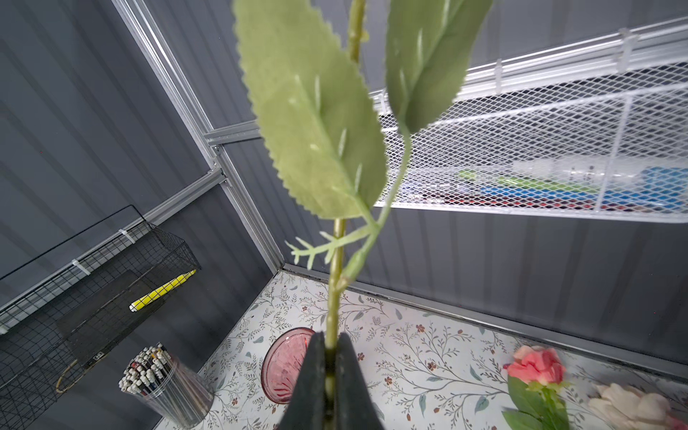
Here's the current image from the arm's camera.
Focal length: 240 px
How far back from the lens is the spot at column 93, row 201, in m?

0.510 m

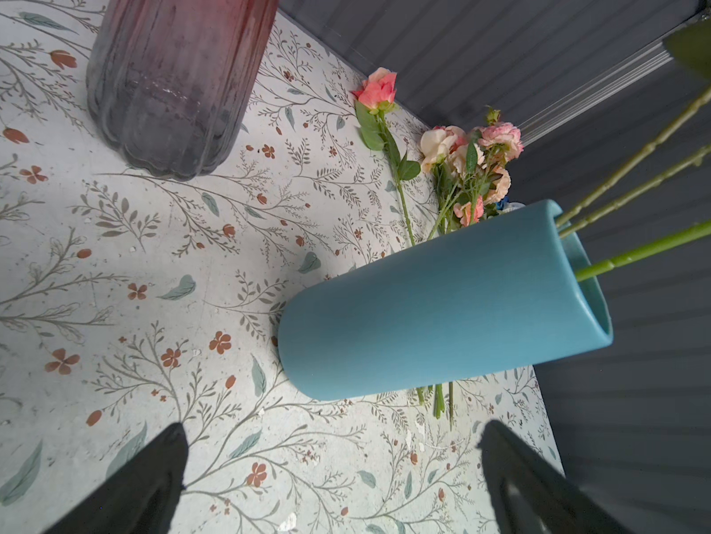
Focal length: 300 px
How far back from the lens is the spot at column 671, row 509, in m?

0.536 m

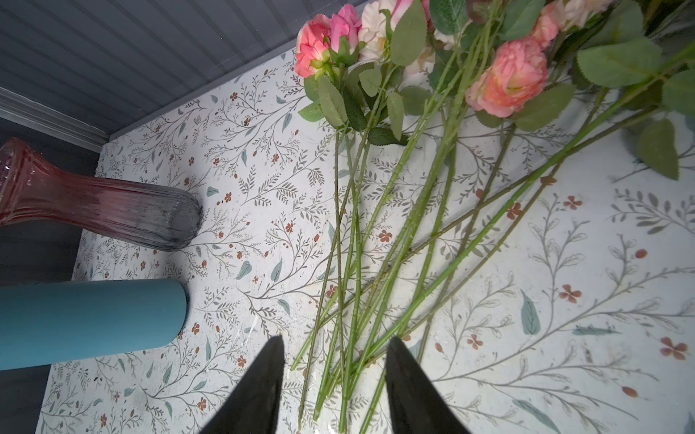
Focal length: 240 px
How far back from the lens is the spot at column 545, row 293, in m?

0.216 m

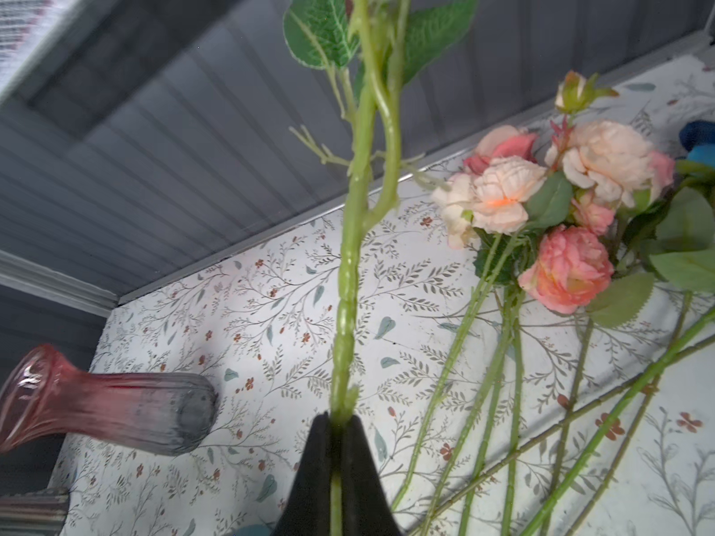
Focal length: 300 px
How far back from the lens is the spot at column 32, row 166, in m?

0.435 m

